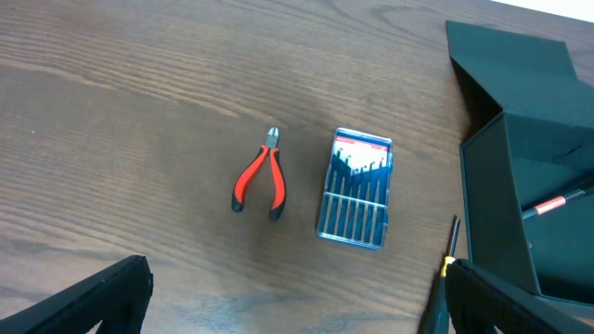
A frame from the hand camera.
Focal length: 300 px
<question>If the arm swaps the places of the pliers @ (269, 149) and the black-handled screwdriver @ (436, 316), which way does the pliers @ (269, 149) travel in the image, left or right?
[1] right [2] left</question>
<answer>[1] right</answer>
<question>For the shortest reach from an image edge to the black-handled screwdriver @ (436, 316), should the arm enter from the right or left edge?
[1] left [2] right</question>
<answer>[2] right</answer>
